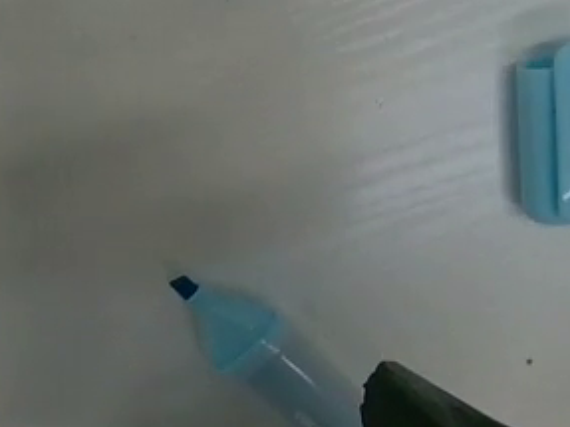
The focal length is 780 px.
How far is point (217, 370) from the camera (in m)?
0.22
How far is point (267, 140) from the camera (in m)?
0.19
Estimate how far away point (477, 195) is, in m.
0.19
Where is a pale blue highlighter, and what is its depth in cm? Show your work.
Position in the image: (251, 346)
Opposite edges: (271, 404), (318, 353)
Apparent size = √((318 - 271)² + (404 - 353)²) = 69 px
Physical size ≈ 2.0 cm
Distance from the camera = focal length × physical size / apparent size = 780 × 2.0 / 69 = 22.6 cm
